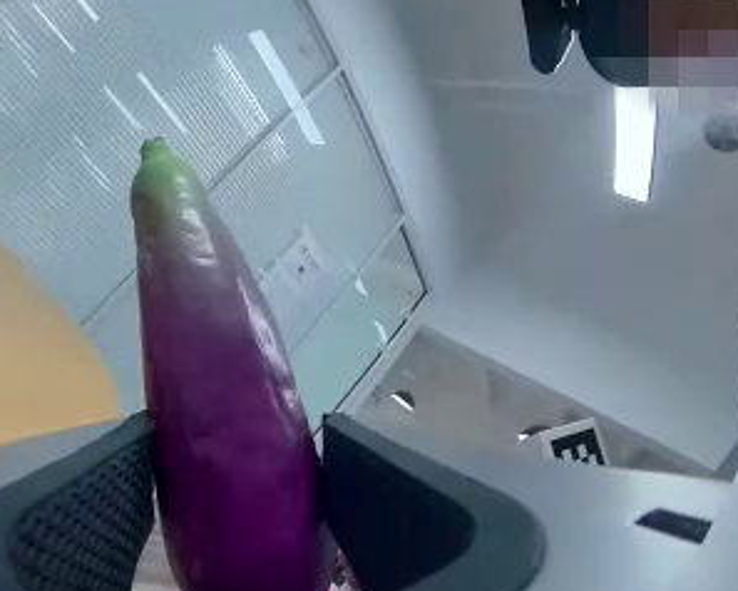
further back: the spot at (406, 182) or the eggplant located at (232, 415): the spot at (406, 182)
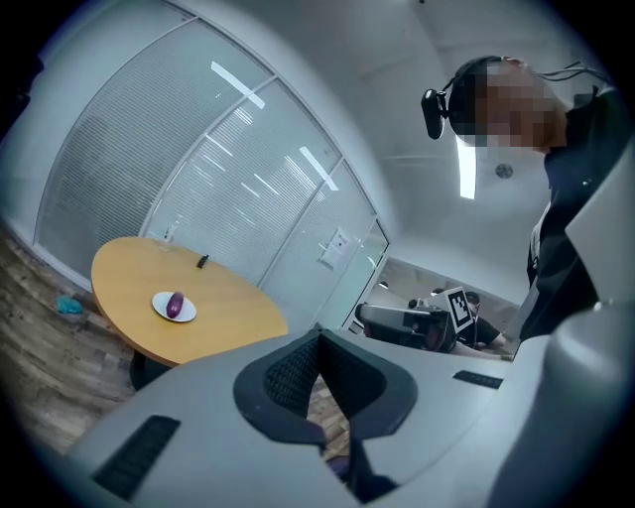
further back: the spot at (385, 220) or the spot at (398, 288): the spot at (398, 288)
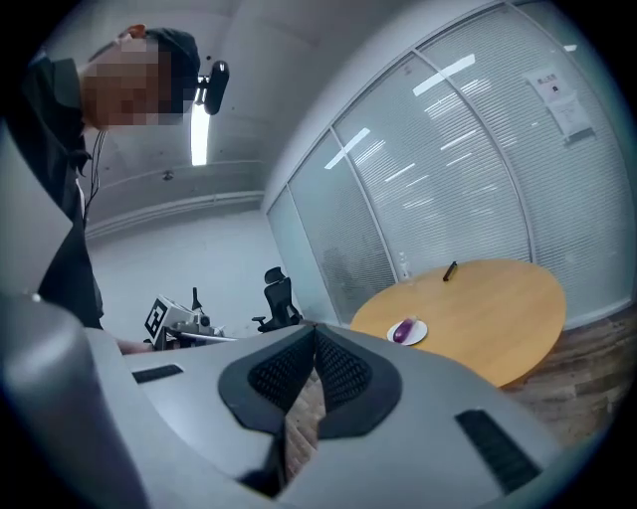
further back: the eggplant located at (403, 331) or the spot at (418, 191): the spot at (418, 191)
